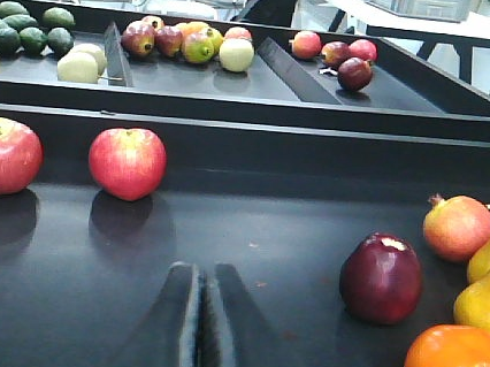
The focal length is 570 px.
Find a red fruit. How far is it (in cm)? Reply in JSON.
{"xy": [459, 224], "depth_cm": 66.0}
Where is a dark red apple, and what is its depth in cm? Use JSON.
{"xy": [382, 273], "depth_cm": 53.5}
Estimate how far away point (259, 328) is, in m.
0.090
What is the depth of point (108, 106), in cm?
90.9
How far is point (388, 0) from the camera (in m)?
2.277
